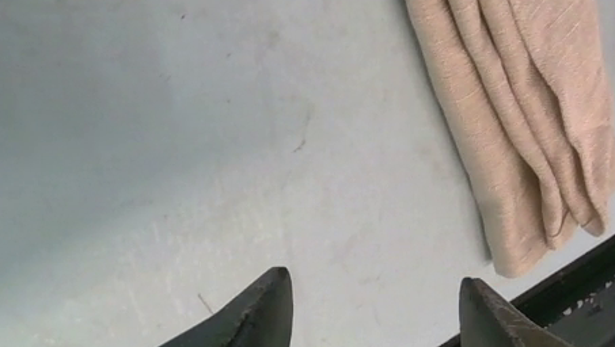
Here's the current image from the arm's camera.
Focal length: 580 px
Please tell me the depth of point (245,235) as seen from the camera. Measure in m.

around 0.197 meters

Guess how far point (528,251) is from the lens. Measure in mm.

around 264 millimeters

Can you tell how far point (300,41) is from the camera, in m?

around 0.199 meters

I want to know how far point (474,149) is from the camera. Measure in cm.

around 24.2 centimeters

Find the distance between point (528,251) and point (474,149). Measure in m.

around 0.062 meters

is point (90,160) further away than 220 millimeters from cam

no

